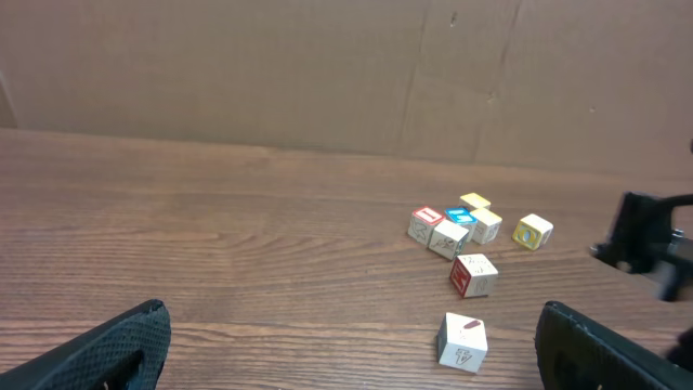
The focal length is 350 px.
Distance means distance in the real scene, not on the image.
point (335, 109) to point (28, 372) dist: 0.559m
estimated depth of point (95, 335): 0.069m
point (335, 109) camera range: 0.589m
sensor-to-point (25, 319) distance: 0.268m
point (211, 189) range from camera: 0.463m
